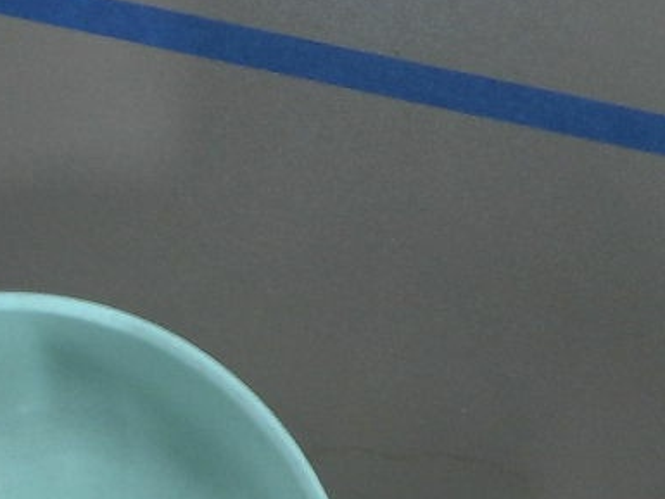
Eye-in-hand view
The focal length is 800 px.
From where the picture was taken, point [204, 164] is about 20 cm away.
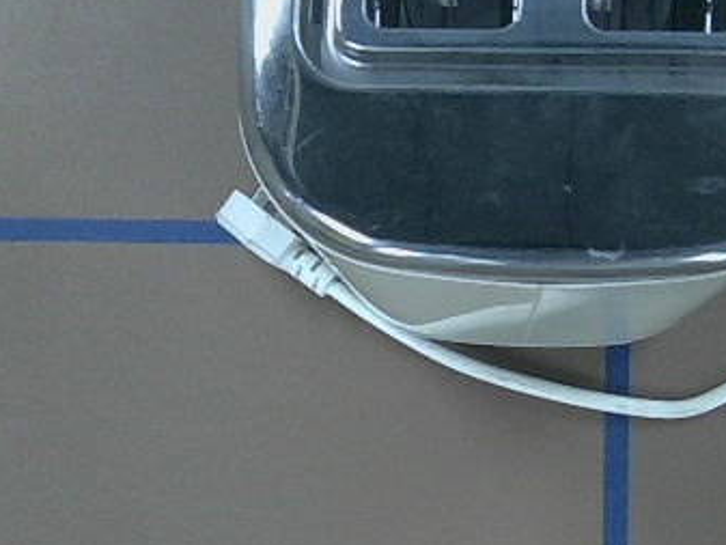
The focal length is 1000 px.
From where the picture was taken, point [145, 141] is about 44 cm away.
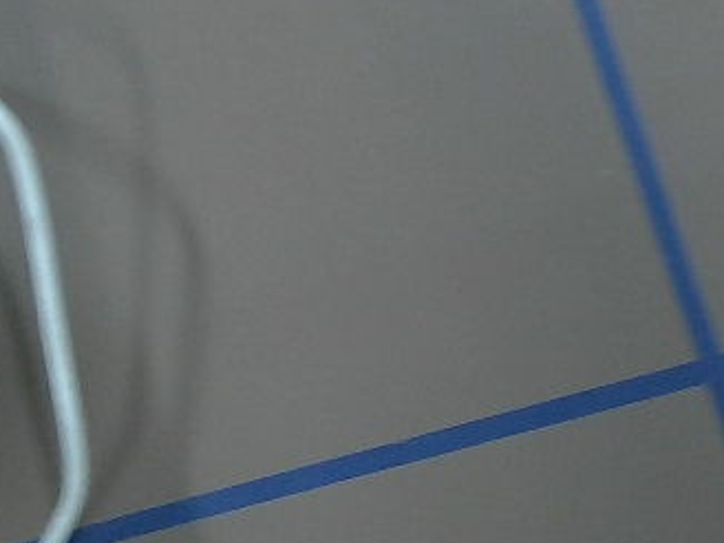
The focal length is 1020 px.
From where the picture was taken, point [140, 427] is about 42 cm away.
